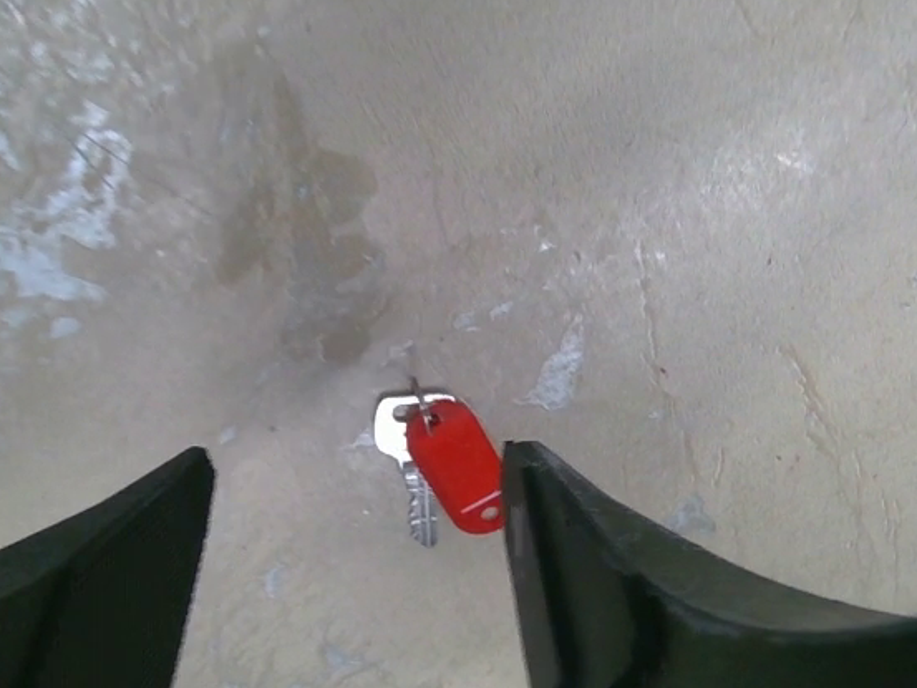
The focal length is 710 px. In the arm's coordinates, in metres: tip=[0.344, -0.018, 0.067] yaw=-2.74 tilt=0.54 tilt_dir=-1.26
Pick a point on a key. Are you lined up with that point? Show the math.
Key: pixel (395, 408)
Spot straight below the gripper: (362, 364)
Offset right in the picture ~ 0.008 m
Offset up in the picture ~ -0.013 m
Picture right, in the arm's axes = (cos(yaw), sin(yaw)) = (cos(-2.74), sin(-2.74)) = (-0.920, -0.391)
Picture up, in the arm's axes = (-sin(yaw), cos(yaw)) = (0.391, -0.920)
Move = offset right * picture right + offset up * picture up = 0.008 * (-0.920, -0.391) + (-0.013) * (0.391, -0.920) = (-0.012, 0.009) m
Target = tip + move = (0.344, -0.018) + (-0.012, 0.009) = (0.332, -0.009) m
Distance to move = sqrt((-0.012)**2 + 0.009**2) = 0.015 m
Lined up (within 0.02 m)? 0.015 < 0.02, so yes
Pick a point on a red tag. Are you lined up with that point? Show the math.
Red tag: pixel (453, 453)
Spot straight below the gripper: (362, 364)
Offset right in the picture ~ 0.025 m
Offset up in the picture ~ -0.027 m
Picture right, in the arm's axes = (cos(yaw), sin(yaw)) = (cos(-2.74), sin(-2.74)) = (-0.920, -0.391)
Picture up, in the arm's axes = (-sin(yaw), cos(yaw)) = (0.391, -0.920)
Move = offset right * picture right + offset up * picture up = 0.025 * (-0.920, -0.391) + (-0.027) * (0.391, -0.920) = (-0.034, 0.015) m
Target = tip + move = (0.344, -0.018) + (-0.034, 0.015) = (0.310, -0.003) m
Distance to move = sqrt((-0.034)**2 + 0.015**2) = 0.037 m
Lined up (within 0.02 m)? 0.037 >= 0.02, so no
